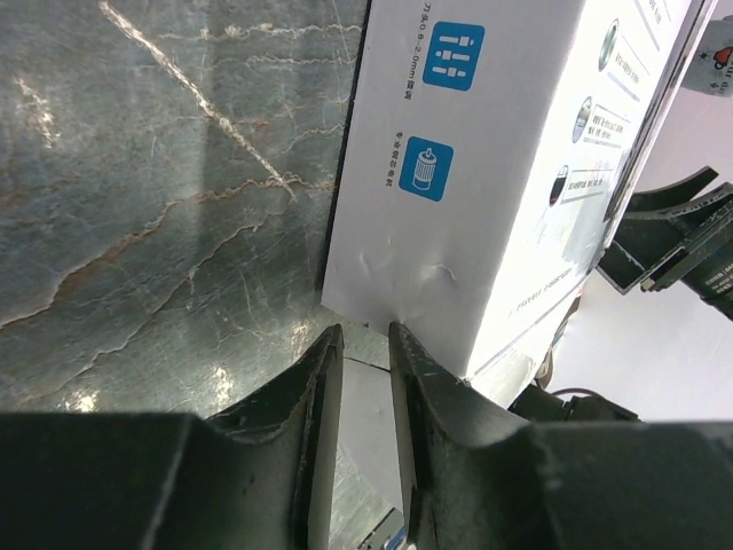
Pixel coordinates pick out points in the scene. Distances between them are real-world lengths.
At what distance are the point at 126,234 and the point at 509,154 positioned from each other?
95 millimetres

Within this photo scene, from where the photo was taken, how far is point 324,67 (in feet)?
0.42

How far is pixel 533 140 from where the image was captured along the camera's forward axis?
11.2 cm

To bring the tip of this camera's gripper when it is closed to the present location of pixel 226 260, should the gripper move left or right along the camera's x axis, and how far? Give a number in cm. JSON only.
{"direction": "left", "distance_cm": 4.0}

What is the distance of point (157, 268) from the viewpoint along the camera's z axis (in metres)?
0.11

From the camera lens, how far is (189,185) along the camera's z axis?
0.356 ft

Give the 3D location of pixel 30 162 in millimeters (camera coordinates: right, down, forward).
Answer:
(-62, -21, 81)

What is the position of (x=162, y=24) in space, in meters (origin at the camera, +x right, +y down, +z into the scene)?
(-0.042, -0.051, 0.089)

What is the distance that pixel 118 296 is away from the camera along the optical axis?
0.10m

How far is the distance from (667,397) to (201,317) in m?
0.75

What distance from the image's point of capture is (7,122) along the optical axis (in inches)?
2.99

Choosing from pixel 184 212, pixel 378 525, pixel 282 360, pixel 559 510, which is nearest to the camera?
pixel 559 510

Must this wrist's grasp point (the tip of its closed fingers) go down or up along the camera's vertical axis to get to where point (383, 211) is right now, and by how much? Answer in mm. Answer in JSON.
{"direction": "up", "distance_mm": 39}

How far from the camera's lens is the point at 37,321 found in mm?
92

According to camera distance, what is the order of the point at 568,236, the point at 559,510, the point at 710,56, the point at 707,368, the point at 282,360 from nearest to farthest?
the point at 559,510 < the point at 282,360 < the point at 568,236 < the point at 710,56 < the point at 707,368

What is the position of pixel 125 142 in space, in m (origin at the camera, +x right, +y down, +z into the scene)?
(-0.052, -0.028, 0.093)

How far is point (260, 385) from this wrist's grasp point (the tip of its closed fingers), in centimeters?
4.7

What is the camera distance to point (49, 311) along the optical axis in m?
0.09

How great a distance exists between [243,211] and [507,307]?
0.09 metres

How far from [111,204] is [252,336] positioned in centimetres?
6.6

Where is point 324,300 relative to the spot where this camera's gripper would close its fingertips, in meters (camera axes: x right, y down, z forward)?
(-0.016, -0.010, 0.018)

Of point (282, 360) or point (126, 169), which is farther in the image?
point (282, 360)

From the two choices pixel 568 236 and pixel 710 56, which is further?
pixel 710 56

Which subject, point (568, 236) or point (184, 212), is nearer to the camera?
point (184, 212)

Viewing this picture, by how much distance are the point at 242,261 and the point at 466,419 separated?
8.5 centimetres

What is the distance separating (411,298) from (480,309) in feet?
0.07

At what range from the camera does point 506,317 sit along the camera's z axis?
15.7 cm
